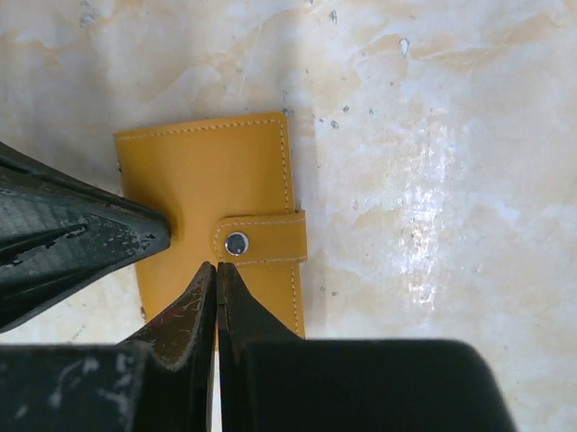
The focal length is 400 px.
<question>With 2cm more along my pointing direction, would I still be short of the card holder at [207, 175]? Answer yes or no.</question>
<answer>Yes</answer>
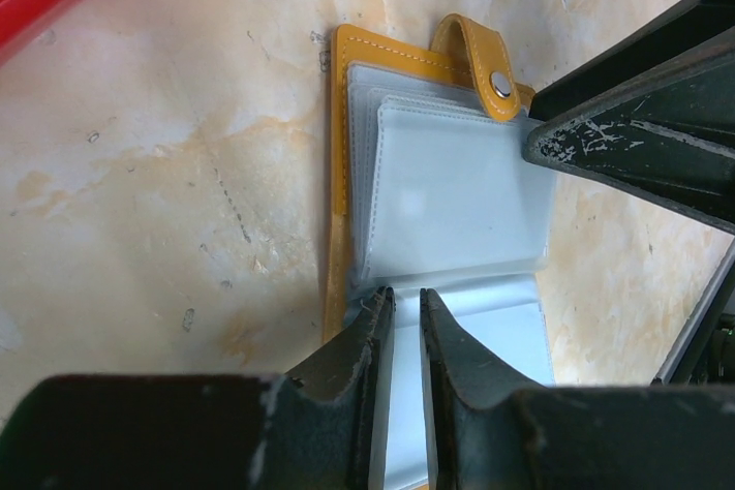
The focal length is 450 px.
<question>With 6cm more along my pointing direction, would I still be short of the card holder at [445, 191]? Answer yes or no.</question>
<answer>No</answer>
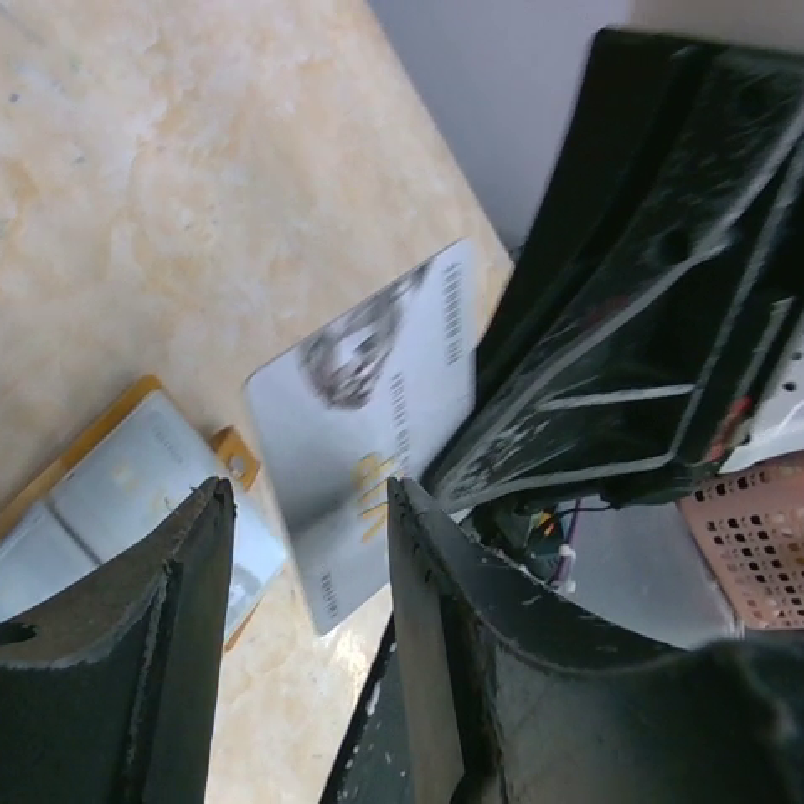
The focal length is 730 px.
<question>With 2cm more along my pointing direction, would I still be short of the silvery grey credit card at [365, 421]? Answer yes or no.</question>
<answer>No</answer>
